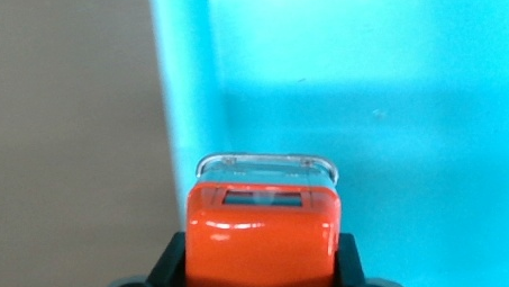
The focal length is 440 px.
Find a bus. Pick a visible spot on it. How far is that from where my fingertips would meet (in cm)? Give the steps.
Where the fingertips would meet: at (266, 258), depth ≈ 16.4 cm
Bus: at (263, 211), depth ≈ 12.9 cm
Forward = object depth - fingertip depth = 12.9 - 16.4 = -3.5 cm
Right of the fingertips ≈ 0.1 cm
Down from the fingertips ≈ -2.7 cm
Total distance = sqrt(forward^2 + right^2 + down^2) = sqrt((-3.5)^2 + 0.1^2 + (-2.7)^2) = 4.4 cm
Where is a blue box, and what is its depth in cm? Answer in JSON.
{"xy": [412, 5], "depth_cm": 30.3}
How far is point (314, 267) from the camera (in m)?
0.127
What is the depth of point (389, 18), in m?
0.304
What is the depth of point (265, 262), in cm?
12.7
